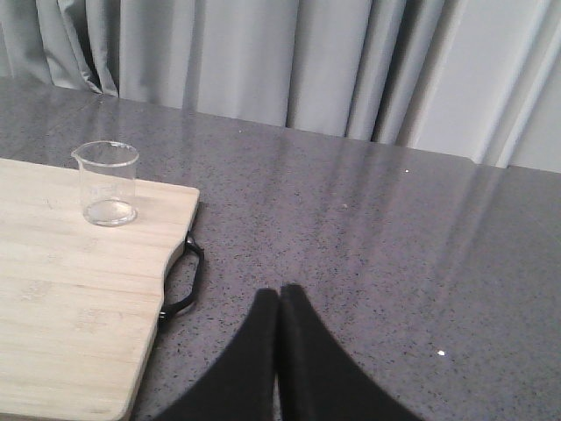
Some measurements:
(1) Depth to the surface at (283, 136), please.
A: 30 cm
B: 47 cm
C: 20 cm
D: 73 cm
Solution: D
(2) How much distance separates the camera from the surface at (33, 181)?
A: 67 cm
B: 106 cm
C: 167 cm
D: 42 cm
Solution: D
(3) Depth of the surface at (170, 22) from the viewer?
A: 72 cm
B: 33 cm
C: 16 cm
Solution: A
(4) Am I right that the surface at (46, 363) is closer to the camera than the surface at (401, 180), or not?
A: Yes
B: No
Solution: A
